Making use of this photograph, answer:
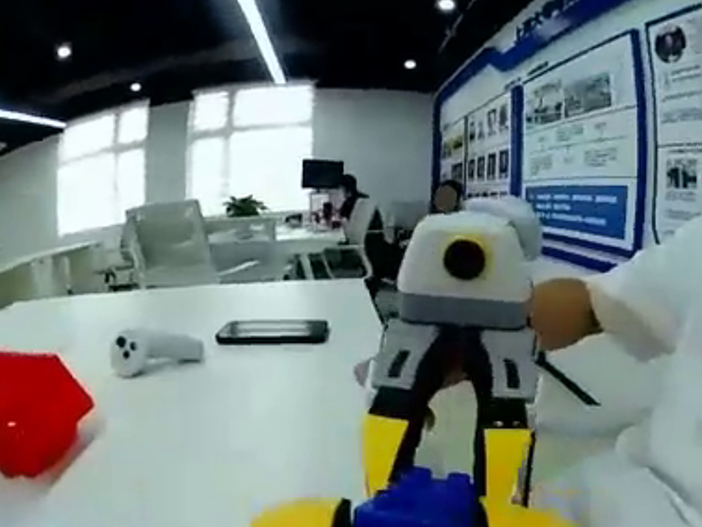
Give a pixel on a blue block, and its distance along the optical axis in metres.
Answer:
[416, 524], 0.088 metres

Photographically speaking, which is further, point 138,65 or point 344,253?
point 138,65

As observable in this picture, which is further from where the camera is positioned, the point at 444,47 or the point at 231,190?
the point at 231,190

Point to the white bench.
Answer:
[203, 438]

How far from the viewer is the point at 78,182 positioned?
4277 millimetres

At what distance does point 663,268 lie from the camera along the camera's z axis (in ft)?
1.037

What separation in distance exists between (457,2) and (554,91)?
1.542m

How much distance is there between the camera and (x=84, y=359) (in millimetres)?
483

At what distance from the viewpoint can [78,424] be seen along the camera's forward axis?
0.313 m

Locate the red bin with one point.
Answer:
[13,409]

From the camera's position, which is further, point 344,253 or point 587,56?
point 344,253

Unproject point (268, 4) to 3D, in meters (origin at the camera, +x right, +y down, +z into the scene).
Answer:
(-0.760, -2.235, 2.774)

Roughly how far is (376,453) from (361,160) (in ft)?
15.191

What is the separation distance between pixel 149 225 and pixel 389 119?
143.51 inches

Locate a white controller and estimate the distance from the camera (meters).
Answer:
(153, 349), 0.449 meters

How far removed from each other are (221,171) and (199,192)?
364 mm

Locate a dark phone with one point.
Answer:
(272, 333)

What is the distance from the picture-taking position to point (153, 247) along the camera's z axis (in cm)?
159.7

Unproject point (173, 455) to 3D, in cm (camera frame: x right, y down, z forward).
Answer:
(-15.5, 15.4, 27.9)

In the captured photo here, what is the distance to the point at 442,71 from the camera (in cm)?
404.7

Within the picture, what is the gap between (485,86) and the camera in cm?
289.0

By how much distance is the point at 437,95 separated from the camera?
4.483 m
